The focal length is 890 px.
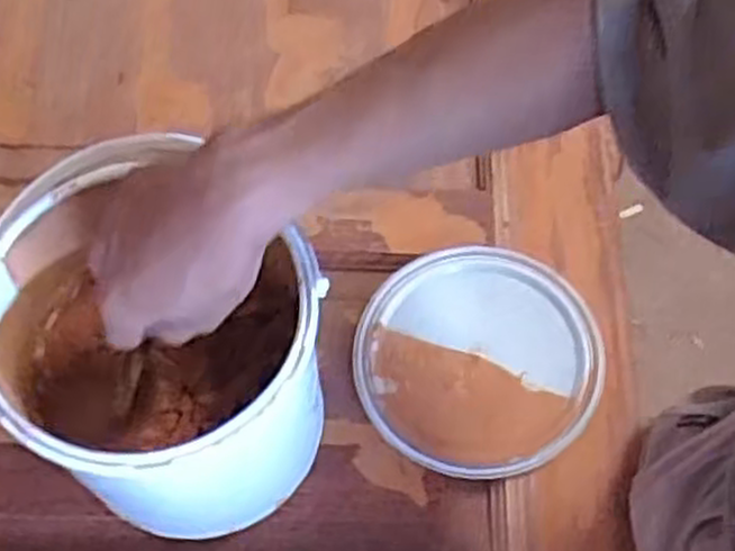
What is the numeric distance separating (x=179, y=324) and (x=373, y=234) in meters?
0.279

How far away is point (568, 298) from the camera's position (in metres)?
0.662

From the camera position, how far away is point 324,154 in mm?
403

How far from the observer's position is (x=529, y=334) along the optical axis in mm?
658

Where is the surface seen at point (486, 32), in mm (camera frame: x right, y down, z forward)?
(55, -112, 424)

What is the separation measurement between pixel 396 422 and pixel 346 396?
4.5 centimetres

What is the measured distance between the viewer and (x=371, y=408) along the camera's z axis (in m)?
0.639

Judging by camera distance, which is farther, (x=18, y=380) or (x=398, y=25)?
(x=398, y=25)

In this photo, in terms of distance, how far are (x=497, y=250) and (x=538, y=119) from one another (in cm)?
26.1

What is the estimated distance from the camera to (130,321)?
0.437m

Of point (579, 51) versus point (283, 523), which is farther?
point (283, 523)

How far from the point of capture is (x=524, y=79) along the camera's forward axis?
41.4cm

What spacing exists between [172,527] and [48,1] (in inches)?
19.31

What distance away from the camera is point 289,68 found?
80.0 centimetres

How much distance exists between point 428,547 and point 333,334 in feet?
0.572

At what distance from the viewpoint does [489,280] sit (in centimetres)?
68.1

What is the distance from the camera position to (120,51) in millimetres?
800

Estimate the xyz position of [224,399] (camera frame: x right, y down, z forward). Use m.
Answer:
(-0.088, 0.077, 0.544)

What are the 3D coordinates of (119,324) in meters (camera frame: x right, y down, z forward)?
(-0.121, 0.025, 0.440)

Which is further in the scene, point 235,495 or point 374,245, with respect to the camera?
point 374,245

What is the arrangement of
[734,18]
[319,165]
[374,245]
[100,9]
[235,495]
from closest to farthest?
[734,18] < [319,165] < [235,495] < [374,245] < [100,9]

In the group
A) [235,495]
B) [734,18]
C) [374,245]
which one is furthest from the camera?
[374,245]

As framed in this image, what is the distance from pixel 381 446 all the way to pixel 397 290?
122mm
